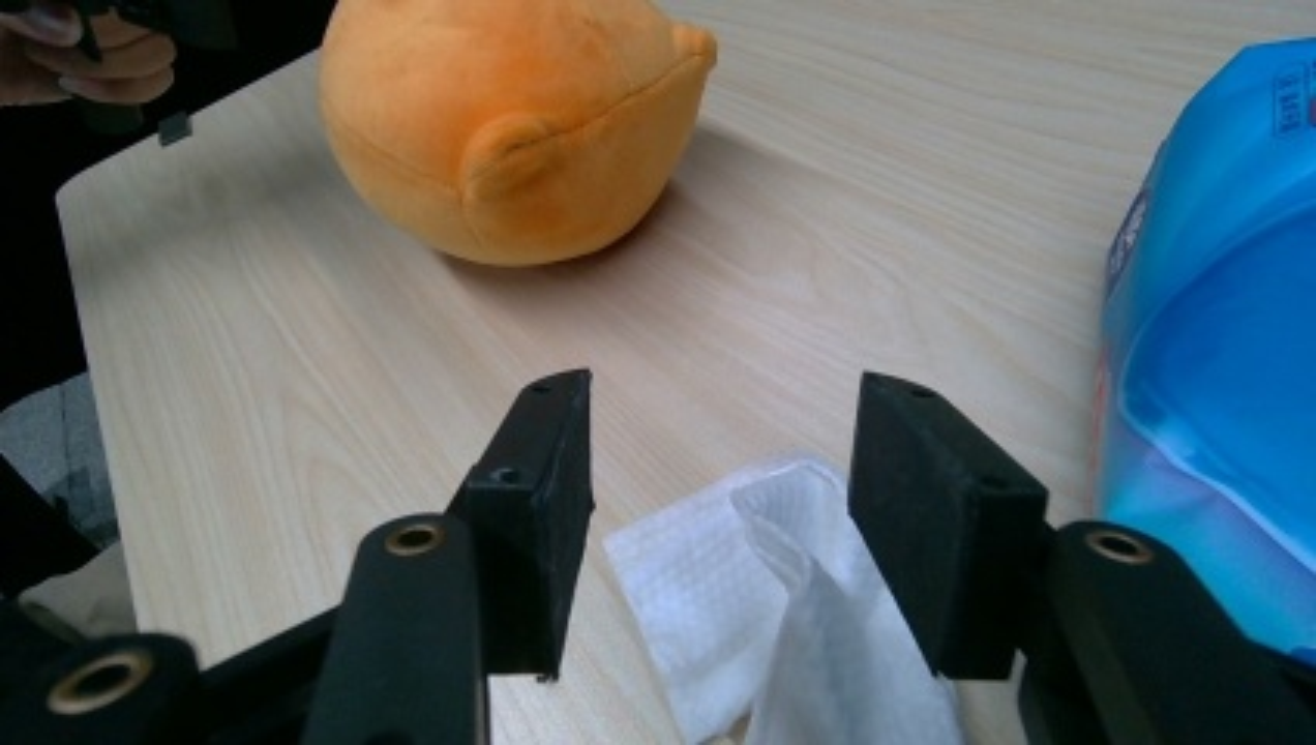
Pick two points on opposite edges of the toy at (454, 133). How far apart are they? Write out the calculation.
Actual size: about 12.4 cm
Edges: (327, 133), (690, 133)
Size in pixels = 690 - 327 = 363 px
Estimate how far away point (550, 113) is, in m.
0.201
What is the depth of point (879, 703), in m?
0.139
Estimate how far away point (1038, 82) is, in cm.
27.4
